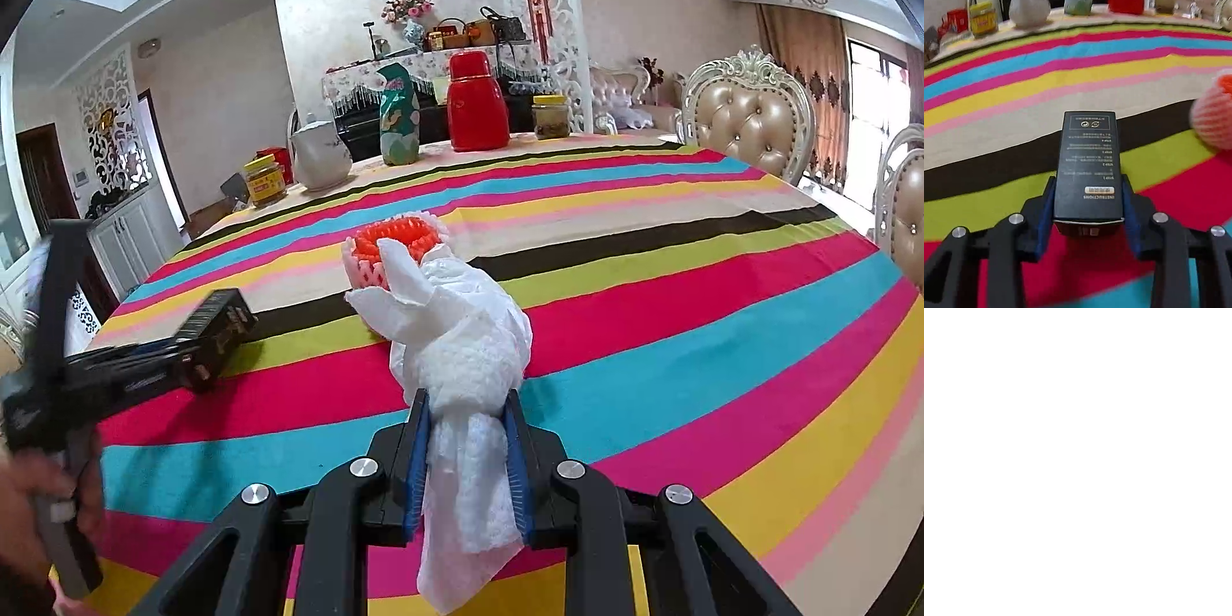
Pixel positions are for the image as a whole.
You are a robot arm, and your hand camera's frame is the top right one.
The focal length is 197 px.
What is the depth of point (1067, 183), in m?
0.106
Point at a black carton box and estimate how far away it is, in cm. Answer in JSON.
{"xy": [1088, 163], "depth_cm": 11.3}
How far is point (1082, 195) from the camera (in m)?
0.100
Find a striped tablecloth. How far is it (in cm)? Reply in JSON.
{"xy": [994, 102], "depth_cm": 24.7}
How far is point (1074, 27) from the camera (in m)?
0.473
